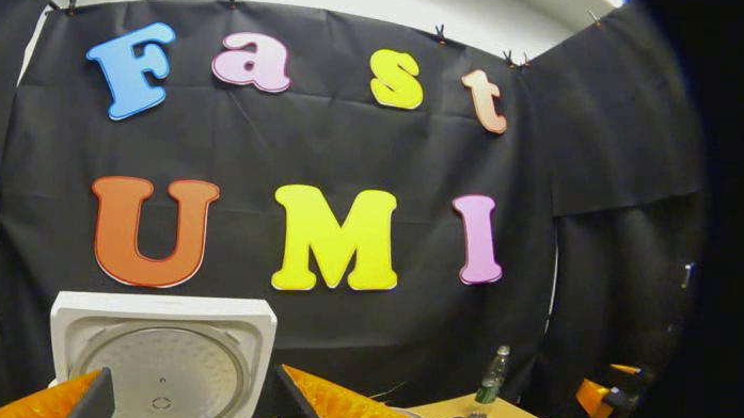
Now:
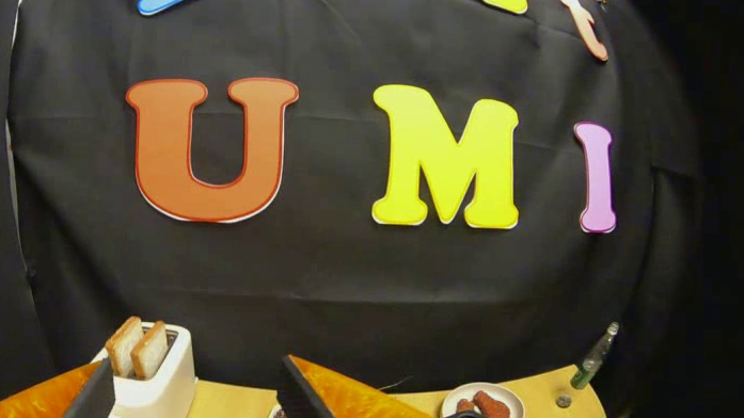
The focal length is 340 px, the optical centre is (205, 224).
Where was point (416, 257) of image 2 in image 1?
[312, 313]
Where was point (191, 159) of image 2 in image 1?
[137, 239]
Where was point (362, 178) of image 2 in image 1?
[264, 256]
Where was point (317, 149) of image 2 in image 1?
[230, 234]
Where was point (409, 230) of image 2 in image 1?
[302, 294]
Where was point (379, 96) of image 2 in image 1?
[280, 194]
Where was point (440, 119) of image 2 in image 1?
[327, 210]
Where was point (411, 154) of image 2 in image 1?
[302, 237]
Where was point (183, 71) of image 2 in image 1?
[136, 171]
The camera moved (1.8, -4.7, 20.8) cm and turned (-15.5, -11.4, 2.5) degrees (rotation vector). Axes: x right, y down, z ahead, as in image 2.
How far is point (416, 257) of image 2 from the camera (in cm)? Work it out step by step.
In image 1: (312, 313)
Lens distortion: too large to triangulate
Estimated depth ~ 56.4 cm
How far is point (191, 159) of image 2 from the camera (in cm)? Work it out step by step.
In image 1: (137, 239)
Lens distortion: too large to triangulate
Estimated depth ~ 62.3 cm
